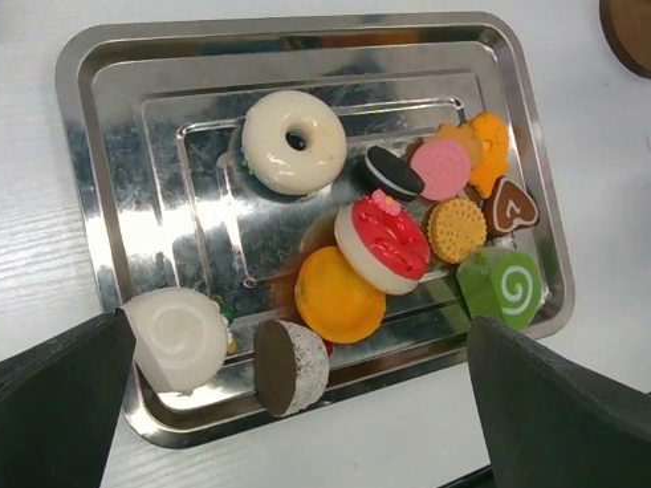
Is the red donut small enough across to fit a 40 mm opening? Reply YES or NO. NO.
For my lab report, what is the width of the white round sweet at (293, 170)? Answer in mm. 67 mm.
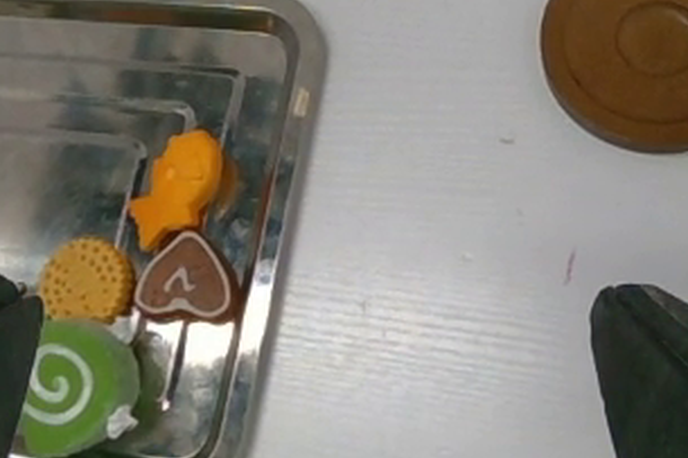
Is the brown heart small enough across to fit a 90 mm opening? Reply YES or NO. YES.
